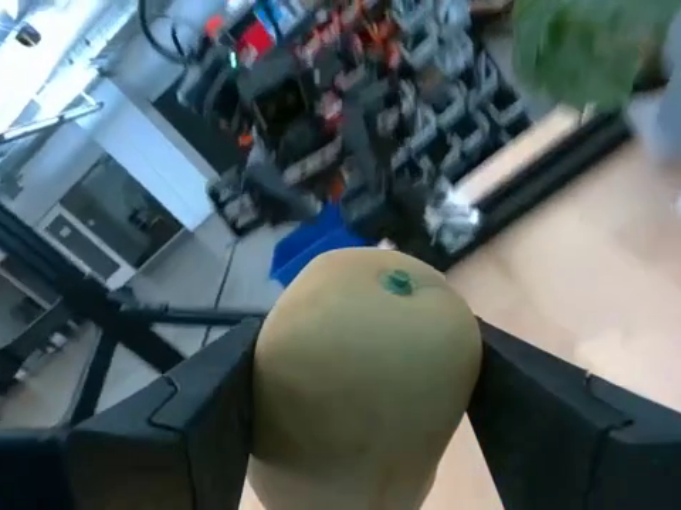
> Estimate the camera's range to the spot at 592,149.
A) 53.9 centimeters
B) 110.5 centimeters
A
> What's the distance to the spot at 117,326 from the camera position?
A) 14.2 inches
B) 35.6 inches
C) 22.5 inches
C
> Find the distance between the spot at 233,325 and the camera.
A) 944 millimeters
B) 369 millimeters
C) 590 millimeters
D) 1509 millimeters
C
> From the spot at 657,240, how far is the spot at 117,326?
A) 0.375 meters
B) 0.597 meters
B
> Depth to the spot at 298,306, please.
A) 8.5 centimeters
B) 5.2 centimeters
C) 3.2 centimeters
A
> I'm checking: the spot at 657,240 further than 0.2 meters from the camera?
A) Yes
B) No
A
